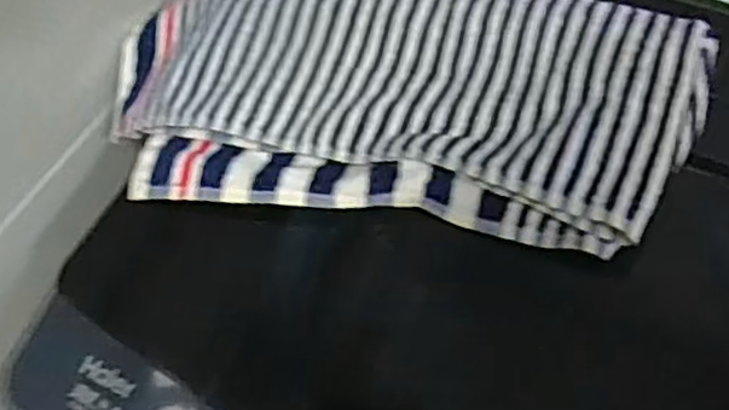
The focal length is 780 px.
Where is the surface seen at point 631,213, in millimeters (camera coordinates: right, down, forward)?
(132, 4, 373)

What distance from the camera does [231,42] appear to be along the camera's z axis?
477mm

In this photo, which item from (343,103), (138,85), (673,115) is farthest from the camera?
(138,85)

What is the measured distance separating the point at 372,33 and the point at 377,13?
1.3 cm

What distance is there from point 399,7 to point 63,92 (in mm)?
240

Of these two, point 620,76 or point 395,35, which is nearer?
point 620,76

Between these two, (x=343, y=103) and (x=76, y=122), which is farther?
(x=76, y=122)

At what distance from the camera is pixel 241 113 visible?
17.94 inches

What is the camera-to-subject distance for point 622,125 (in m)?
0.397

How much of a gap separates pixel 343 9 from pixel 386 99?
0.068m

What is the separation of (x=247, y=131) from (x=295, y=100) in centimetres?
3.3

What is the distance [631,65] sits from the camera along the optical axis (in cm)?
41.1

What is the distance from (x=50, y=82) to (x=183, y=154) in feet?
0.440

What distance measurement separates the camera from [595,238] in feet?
1.256

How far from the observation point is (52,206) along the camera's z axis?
1.769 feet

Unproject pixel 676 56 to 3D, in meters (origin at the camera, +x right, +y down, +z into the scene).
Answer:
(0.171, -0.081, 0.412)

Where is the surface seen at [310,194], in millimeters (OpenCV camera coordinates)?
(-29, -6, 426)

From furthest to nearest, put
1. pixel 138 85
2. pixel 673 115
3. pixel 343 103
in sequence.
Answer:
pixel 138 85
pixel 343 103
pixel 673 115

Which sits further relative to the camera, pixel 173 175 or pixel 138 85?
pixel 138 85

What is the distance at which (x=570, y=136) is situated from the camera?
0.401 meters

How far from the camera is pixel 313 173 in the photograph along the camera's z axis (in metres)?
0.434

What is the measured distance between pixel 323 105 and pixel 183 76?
91mm

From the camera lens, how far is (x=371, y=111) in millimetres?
439
